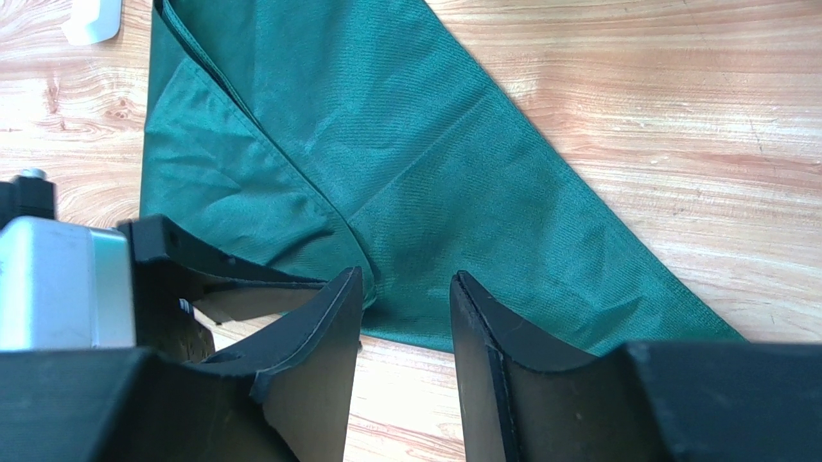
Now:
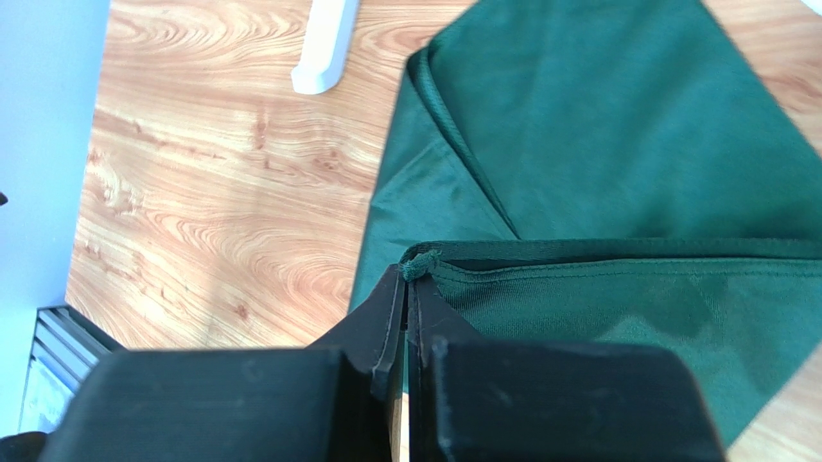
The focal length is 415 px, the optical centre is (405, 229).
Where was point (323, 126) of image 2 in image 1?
[110, 79]
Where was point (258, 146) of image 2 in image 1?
[52, 111]
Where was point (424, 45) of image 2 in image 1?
out of view
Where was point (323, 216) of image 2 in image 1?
[121, 163]
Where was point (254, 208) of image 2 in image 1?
[57, 172]
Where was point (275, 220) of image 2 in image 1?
[78, 178]
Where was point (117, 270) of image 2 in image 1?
out of view
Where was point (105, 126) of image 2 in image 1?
out of view
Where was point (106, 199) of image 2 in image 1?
out of view
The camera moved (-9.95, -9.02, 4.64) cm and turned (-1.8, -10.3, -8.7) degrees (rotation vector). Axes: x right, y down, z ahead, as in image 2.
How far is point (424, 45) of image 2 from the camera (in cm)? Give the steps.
In image 1: out of view, so can't triangulate
Estimated depth ~ 29.8 cm
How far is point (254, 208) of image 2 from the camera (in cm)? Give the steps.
In image 1: (57, 172)
Lens distortion: small
Corrected for the turn = (57, 172) rotated by (1.8, 10.3, 8.7) degrees = (178, 125)
Shift in y = 125 - 208 = -83 px
Pixels from centre = 125 - 229 = -104 px
Depth = (focal length * move down - pixels from centre * move ahead) / shift = (415 * (-9.02) - (-104) * 4.64) / (-83) = (-3743.3 - (-482.56)) / (-83) = -3260.74 / (-83) = 39.3 cm
